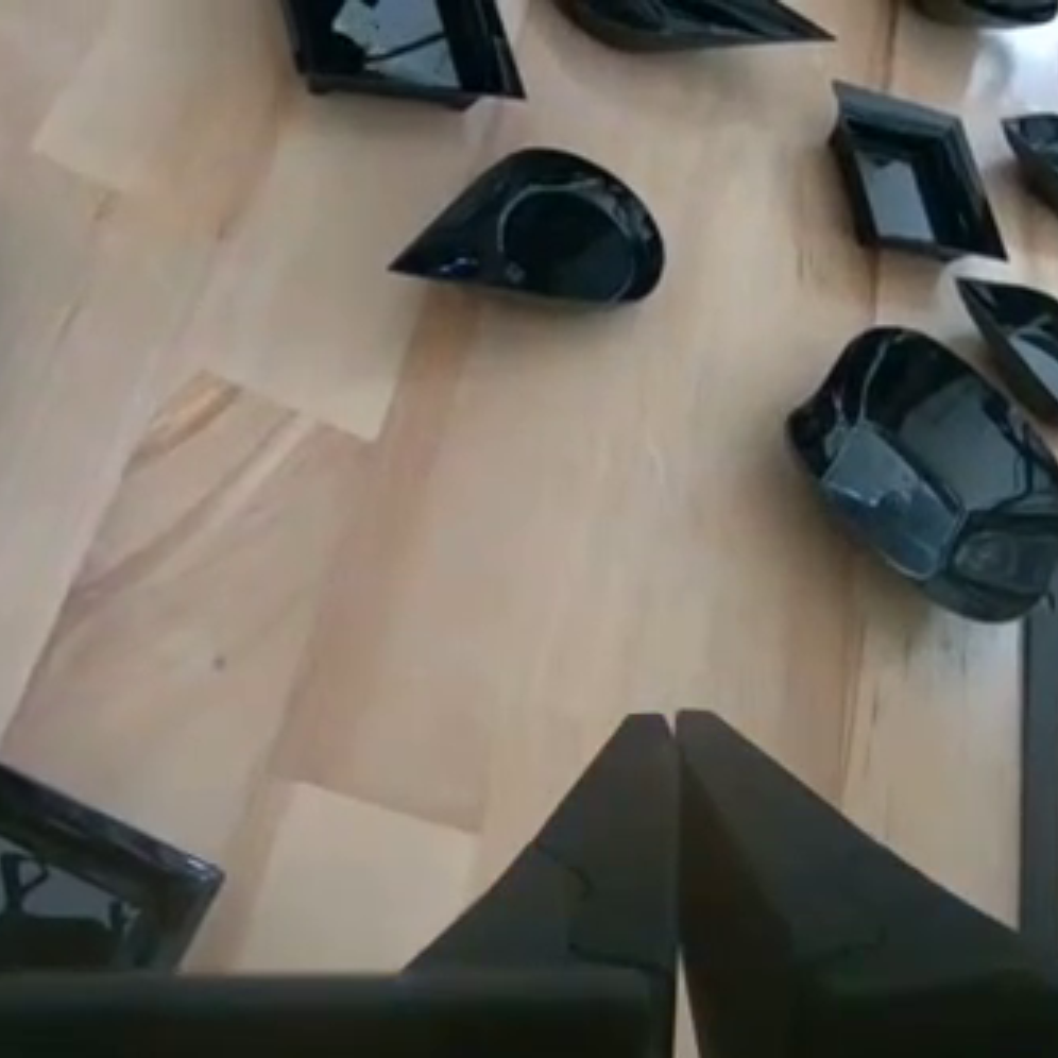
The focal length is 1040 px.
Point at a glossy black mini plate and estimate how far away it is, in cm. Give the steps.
Pixel: (409, 49)
Opposite edges: (294, 54), (511, 54)
Span in the image = 511 - 294 = 217 px
Physical span ≈ 5.9 cm
Distance from the camera = focal length · physical span / span in the image = 1040 · 5.9 / 217 = 28.3 cm
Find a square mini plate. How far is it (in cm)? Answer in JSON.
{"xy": [897, 141], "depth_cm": 35.9}
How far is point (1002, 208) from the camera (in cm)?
39.3
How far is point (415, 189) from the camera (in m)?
0.268
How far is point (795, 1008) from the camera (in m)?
0.065
